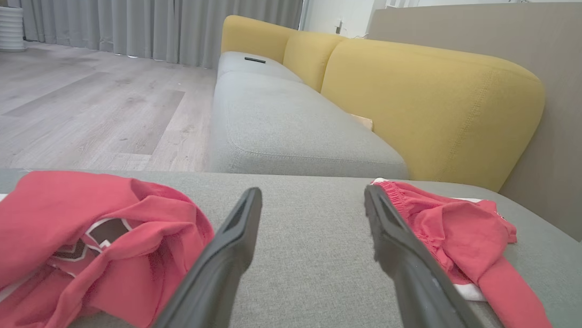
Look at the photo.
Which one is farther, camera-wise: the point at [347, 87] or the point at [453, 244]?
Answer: point at [347, 87]
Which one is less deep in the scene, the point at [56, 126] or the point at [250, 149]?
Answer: point at [250, 149]
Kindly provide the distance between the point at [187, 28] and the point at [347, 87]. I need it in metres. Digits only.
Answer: 2.77
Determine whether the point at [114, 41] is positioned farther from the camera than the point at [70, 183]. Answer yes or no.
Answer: Yes.
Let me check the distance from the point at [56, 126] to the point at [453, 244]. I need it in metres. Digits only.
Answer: 1.63
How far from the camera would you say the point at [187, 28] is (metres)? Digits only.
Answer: 3.26
